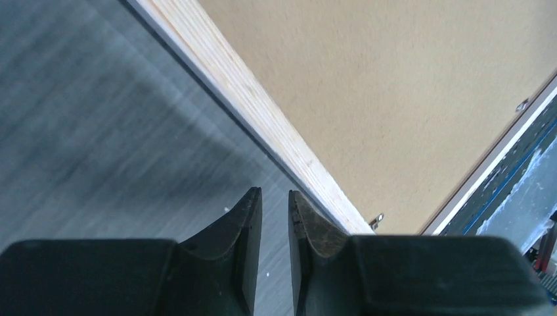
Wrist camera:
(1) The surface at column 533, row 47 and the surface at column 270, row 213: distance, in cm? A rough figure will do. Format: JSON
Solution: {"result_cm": 31}
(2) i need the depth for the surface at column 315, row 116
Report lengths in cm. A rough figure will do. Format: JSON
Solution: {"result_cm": 17}
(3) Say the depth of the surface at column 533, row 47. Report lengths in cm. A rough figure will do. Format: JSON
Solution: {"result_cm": 27}
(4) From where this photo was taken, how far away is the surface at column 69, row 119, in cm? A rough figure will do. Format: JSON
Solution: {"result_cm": 10}
